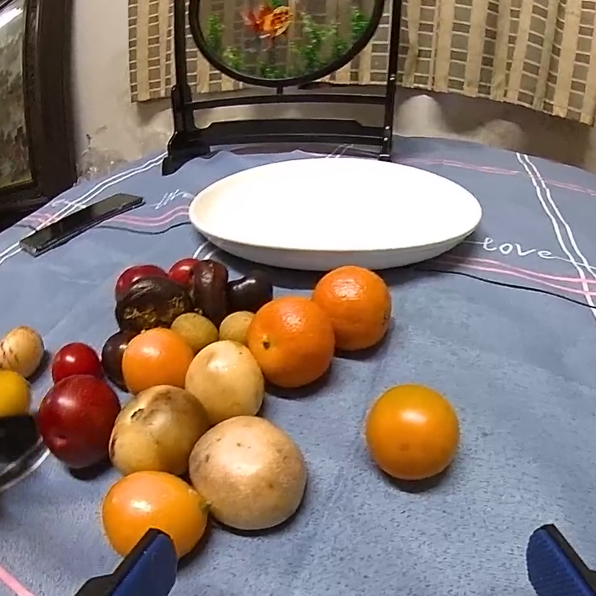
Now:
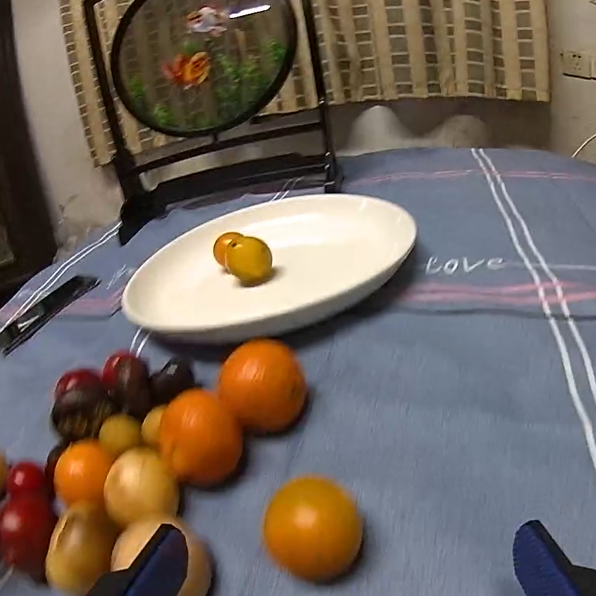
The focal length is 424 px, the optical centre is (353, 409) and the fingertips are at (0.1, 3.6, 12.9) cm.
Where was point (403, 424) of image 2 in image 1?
[474, 364]
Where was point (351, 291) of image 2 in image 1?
[425, 247]
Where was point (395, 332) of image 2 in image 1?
[461, 291]
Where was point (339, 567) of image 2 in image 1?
[436, 466]
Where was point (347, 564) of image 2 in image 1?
[443, 465]
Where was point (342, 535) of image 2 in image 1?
[449, 433]
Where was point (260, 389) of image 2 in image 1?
[356, 307]
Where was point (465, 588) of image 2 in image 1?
[541, 501]
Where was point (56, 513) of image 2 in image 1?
[119, 397]
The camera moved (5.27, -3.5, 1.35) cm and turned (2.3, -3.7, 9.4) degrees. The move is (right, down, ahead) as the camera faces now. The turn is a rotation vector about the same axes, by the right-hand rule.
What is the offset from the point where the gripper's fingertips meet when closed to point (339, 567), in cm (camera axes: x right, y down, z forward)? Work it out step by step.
Same point in image 1: (436, 466)
Lens distortion: small
Without the rotation = (436, 466) rotated by (-2.3, 3.7, -9.4) degrees = (475, 467)
Disparity in x = 475 - 339 = 136 px
Pixels from centre = 475 - 353 = 122 px
Depth = (focal length * move right - pixels from centre * move ahead) / disparity = (424 * 5.27 - 122 * 1.35) / 136 = (2234.48 - 164.7) / 136 = 2069.78 / 136 = 15.2 cm
Right of the camera ~ -0.5 cm
Down from the camera ~ 5.9 cm
From the fingertips = (right, down, depth) - fingertips = (-0.5, 5.9, 15.2) - (0.1, 3.6, 12.9) = (-0.6, 2.3, 2.3) cm
Is that point where the fingertips would close? no
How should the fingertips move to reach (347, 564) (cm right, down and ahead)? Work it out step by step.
Same point in image 1: (443, 465)
Lens distortion: small
Without the rotation = (443, 465) rotated by (-2.3, 3.7, -9.4) degrees = (482, 465)
Disparity in x = 482 - 347 = 135 px
Pixels from centre = 482 - 353 = 129 px
Depth = (focal length * move right - pixels from centre * move ahead) / disparity = (424 * 5.27 - 129 * 1.35) / 135 = (2234.48 - 174.15) / 135 = 2060.33 / 135 = 15.3 cm
Right of the camera ~ -0.2 cm
Down from the camera ~ 5.9 cm
From the fingertips = (right, down, depth) - fingertips = (-0.2, 5.9, 15.3) - (0.1, 3.6, 12.9) = (-0.3, 2.3, 2.4) cm
Is that point where the fingertips would close? no
